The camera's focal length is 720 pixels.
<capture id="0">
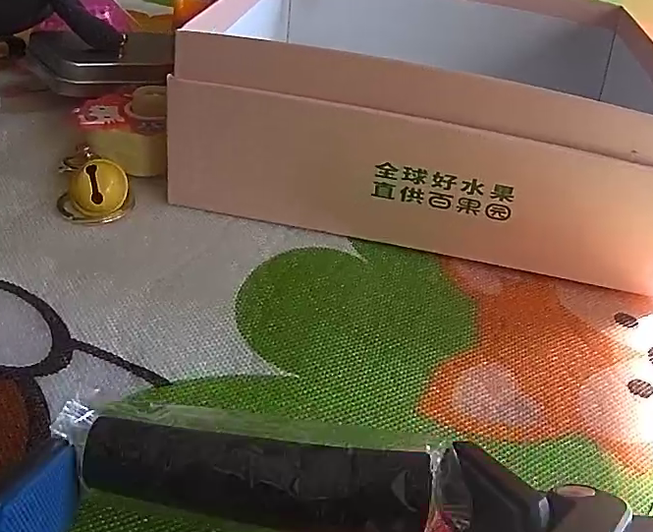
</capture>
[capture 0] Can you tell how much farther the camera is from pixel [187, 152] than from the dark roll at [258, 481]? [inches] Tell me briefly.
5.1 inches more distance.
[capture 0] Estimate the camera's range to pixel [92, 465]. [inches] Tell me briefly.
5.0 inches, roughly.
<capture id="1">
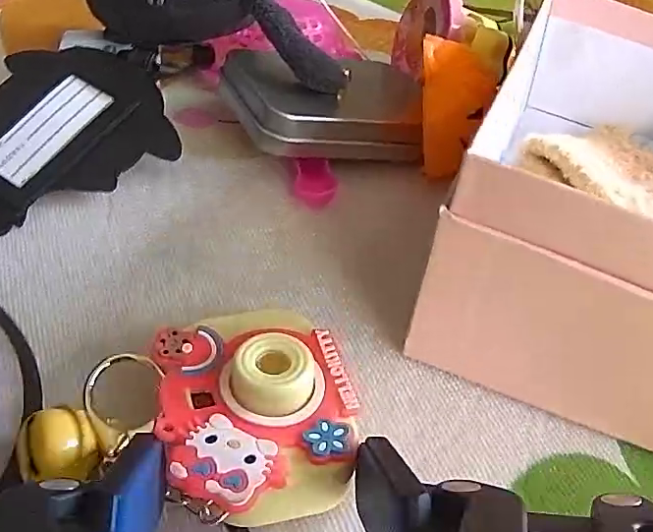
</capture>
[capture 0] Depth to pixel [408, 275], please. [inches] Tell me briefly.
Maybe 9.8 inches.
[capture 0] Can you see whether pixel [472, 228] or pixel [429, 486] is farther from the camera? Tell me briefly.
It's pixel [472, 228].
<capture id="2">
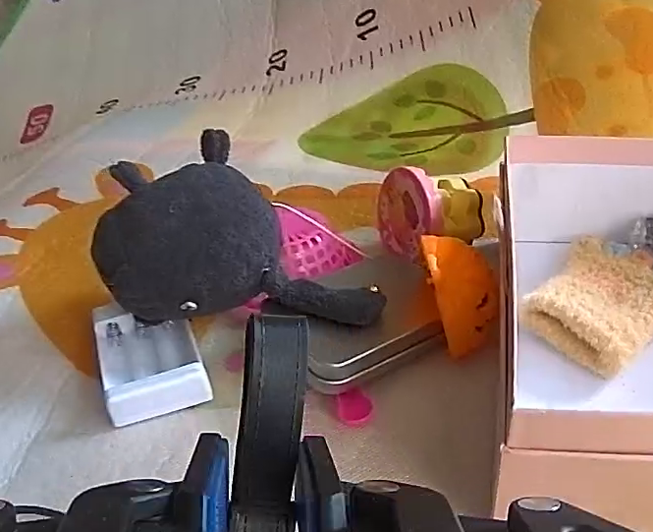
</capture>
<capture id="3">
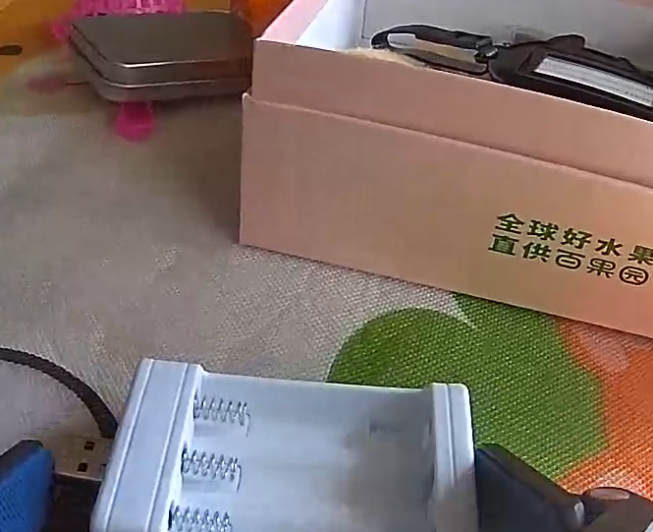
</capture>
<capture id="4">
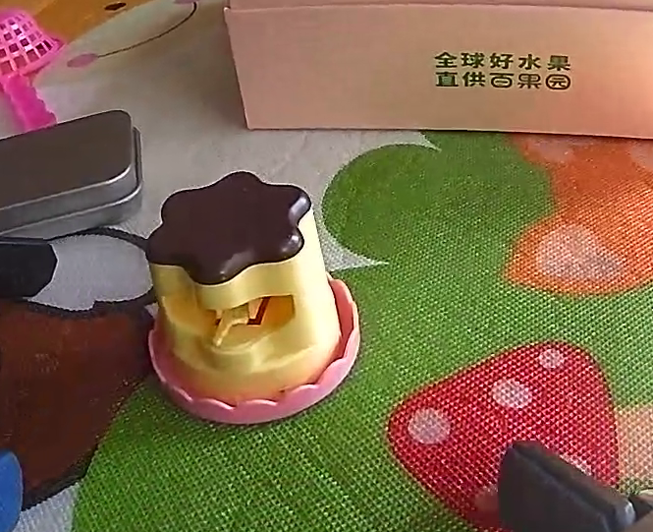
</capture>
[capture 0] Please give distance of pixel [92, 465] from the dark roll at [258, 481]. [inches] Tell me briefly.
1.2 inches or so.
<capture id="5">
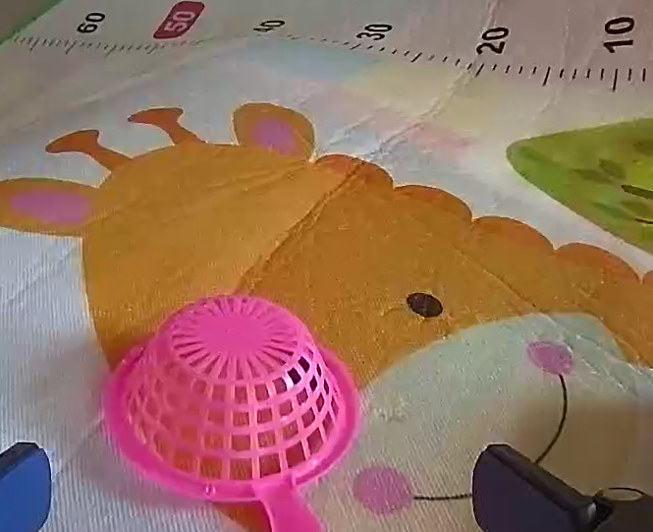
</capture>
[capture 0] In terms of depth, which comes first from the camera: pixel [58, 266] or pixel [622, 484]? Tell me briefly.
The closer one is pixel [622, 484].
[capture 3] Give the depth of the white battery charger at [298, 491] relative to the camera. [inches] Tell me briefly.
4.9 inches or so.
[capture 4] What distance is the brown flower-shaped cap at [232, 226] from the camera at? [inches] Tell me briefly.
The depth is 6.3 inches.
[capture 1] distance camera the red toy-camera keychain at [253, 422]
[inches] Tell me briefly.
5.2 inches from the camera.
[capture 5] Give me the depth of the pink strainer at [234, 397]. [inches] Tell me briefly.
The pink strainer at [234, 397] sits about 8.0 inches away.
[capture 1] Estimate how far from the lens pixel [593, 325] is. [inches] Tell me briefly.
Roughly 6.9 inches from the viewpoint.
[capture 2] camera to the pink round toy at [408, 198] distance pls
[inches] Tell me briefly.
Somewhere near 15.0 inches.
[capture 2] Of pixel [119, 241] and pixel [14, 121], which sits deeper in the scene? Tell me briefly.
Pixel [14, 121], it's more distant.
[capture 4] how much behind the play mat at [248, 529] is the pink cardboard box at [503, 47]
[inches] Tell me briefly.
Approximately 3.6 inches.
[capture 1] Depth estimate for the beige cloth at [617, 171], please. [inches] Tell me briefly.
About 10.8 inches.
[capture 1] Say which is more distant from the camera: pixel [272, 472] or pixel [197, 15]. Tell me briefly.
Pixel [197, 15], by depth.
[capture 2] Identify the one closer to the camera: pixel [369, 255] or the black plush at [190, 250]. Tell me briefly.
The black plush at [190, 250] sits closer.
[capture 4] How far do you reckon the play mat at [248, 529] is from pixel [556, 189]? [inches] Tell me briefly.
About 5.9 inches, straight-line.
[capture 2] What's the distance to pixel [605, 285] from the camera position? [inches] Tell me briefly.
Roughly 13.5 inches.
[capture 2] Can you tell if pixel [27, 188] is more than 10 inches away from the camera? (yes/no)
yes
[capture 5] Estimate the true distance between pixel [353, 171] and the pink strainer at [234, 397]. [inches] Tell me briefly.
Around 7.0 inches, point to point.
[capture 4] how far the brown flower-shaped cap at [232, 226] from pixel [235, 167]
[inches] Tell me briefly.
4.3 inches
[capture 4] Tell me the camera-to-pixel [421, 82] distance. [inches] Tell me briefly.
10.1 inches, roughly.
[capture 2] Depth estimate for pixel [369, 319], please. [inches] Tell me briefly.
Roughly 12.8 inches.
